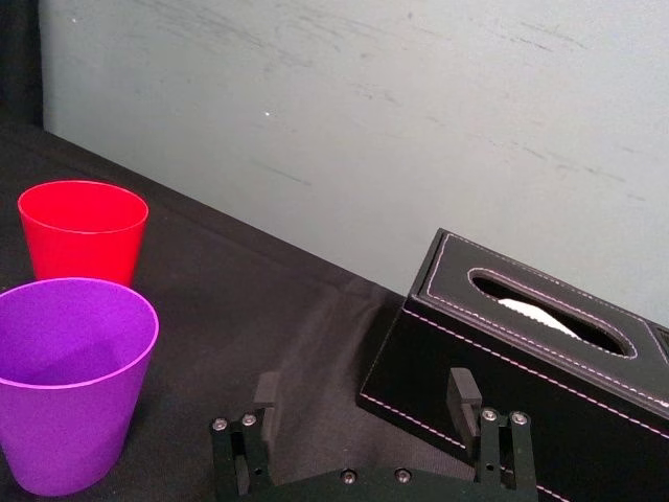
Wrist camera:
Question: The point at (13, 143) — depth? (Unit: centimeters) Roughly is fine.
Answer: About 43 cm.

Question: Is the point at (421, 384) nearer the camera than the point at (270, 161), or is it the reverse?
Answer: The point at (421, 384).

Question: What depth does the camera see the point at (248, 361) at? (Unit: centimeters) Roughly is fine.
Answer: About 28 cm.

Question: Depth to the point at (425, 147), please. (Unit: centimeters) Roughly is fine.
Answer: About 64 cm.

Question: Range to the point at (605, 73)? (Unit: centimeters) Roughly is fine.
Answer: About 53 cm.

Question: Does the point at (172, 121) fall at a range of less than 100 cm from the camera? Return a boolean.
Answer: True

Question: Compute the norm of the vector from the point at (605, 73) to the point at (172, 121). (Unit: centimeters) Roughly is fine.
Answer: About 69 cm.

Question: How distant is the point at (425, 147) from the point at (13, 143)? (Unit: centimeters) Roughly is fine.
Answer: About 52 cm.

